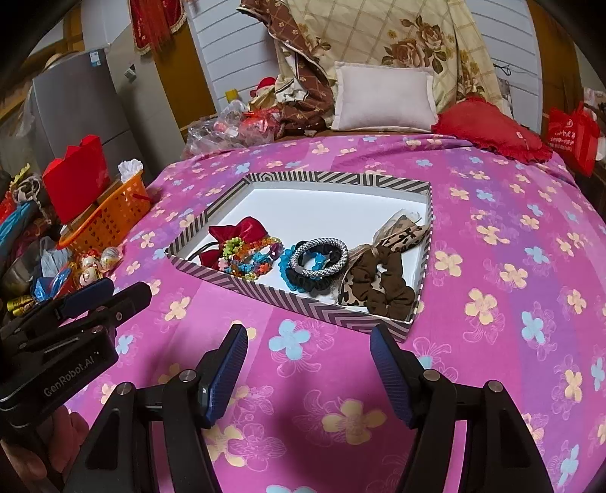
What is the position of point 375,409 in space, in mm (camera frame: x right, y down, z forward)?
(54, 107, 150)

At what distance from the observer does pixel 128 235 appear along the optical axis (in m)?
0.482

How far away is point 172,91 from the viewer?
942mm

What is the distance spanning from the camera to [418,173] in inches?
14.80

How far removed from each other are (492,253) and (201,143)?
969mm

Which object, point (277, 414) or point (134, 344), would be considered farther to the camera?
point (134, 344)

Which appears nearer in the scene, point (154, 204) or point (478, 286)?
point (478, 286)

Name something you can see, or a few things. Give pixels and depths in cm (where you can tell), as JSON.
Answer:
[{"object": "brown scrunchie", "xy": [386, 284], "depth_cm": 19.5}, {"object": "blue bead bracelet", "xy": [291, 285]}]

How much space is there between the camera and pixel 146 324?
259 millimetres

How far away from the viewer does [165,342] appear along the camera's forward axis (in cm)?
23.3

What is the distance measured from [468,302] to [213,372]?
0.226m

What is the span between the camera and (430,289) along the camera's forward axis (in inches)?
8.32

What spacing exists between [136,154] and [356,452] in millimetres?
1642

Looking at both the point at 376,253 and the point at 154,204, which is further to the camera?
the point at 154,204

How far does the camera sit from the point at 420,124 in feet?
2.092

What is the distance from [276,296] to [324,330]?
5.5 cm

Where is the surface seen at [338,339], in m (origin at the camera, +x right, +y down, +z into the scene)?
(0.030, 0.062, 0.200)

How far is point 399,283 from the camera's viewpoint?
19.7 centimetres
